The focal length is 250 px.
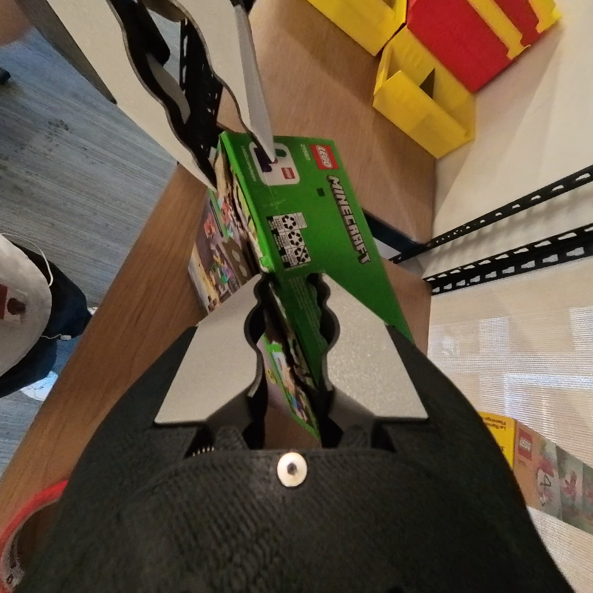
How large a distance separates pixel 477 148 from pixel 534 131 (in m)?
0.133

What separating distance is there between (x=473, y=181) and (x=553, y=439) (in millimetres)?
579

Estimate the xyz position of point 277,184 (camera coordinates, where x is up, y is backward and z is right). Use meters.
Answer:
(0.071, -0.157, -0.012)

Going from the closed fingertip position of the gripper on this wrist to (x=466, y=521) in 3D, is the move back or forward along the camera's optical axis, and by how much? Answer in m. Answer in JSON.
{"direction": "back", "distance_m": 0.110}

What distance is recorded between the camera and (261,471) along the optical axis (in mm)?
50

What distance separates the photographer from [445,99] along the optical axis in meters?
0.743

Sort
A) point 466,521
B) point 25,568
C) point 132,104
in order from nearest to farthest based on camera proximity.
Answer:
point 466,521 → point 132,104 → point 25,568

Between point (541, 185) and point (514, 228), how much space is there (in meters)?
0.090

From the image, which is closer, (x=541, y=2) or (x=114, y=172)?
(x=541, y=2)

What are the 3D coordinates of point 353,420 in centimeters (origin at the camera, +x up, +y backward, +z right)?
(-3.4, -6.8, 1.6)

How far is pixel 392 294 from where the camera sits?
0.588 ft

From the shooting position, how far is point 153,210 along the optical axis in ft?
1.224

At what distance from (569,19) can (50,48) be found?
2.368m

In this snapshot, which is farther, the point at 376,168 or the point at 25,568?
the point at 376,168

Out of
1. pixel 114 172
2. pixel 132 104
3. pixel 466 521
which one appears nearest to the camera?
pixel 466 521

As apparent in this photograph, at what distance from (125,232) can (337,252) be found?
5.327 feet

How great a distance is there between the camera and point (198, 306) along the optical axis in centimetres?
37.0

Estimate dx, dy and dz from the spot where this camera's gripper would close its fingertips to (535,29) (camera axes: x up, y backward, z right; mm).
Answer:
(614, -431, 562)

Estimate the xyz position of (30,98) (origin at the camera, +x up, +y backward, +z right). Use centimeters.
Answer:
(106.8, -134.3, -143.8)

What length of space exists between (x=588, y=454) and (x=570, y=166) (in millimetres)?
477

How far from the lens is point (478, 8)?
0.576 meters

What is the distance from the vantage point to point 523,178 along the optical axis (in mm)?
524

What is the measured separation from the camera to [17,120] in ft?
4.256

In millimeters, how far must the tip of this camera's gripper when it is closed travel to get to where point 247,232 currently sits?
41

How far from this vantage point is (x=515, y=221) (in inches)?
19.92

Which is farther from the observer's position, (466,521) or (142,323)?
(142,323)

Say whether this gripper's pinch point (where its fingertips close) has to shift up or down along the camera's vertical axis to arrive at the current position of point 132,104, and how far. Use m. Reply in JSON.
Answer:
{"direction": "up", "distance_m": 0.088}
